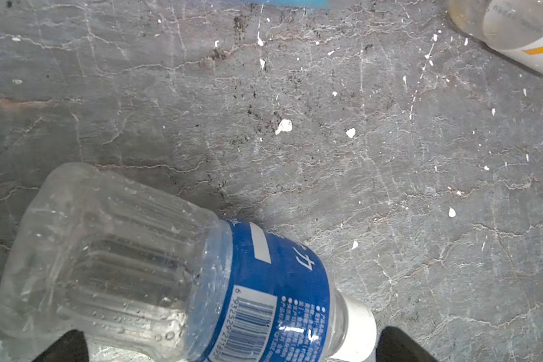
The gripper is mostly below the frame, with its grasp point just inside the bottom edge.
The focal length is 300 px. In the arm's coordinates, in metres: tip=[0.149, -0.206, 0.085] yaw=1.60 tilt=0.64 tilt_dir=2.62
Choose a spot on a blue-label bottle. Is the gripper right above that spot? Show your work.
Blue-label bottle: pixel (186, 278)
Spot straight below the gripper: (218, 334)
Gap right in the image ≈ -0.012 m
Gap up in the image ≈ 0.019 m
Image right, in the arm's axes = (cos(yaw), sin(yaw)) = (cos(1.60), sin(1.60)) = (-0.029, 1.000)
Image up, in the arm's axes = (-sin(yaw), cos(yaw)) = (-1.000, -0.029)
Move = gap right × image right + gap up × image up = -0.012 × (-0.029, 1.000) + 0.019 × (-1.000, -0.029) = (-0.019, -0.013) m
New position = tip + move = (0.149, -0.206) + (-0.019, -0.013) = (0.130, -0.219) m
Distance to move = √((-0.019)² + (-0.013)²) = 0.023 m
Lined up (within 0.02 m)? 0.023 ≥ 0.02, so no
